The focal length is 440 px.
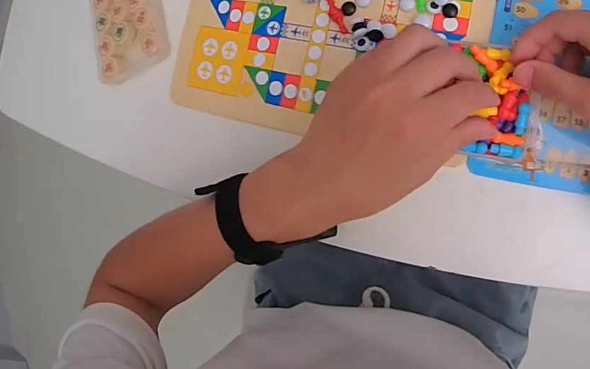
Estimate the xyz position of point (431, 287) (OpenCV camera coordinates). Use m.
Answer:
(0.150, 0.123, 0.481)

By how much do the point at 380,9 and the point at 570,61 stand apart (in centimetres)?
16.2

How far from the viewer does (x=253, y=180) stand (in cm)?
30.1

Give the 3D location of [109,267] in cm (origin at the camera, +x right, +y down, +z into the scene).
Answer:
(-16.1, 7.5, 34.7)

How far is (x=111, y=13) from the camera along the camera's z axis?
0.422m

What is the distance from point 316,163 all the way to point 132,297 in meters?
0.203

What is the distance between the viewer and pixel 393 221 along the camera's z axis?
1.164ft

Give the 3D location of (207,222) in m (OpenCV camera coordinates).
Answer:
(-0.068, 0.030, 0.334)

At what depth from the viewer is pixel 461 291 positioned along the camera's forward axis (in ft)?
1.609

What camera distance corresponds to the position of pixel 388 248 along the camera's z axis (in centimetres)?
35.8

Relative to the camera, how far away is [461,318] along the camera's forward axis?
1.492ft

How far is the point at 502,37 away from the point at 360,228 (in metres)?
0.196

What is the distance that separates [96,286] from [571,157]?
41.0cm

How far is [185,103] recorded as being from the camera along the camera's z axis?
0.417 metres

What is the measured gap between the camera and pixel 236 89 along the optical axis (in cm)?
39.5

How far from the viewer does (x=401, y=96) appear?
236 millimetres
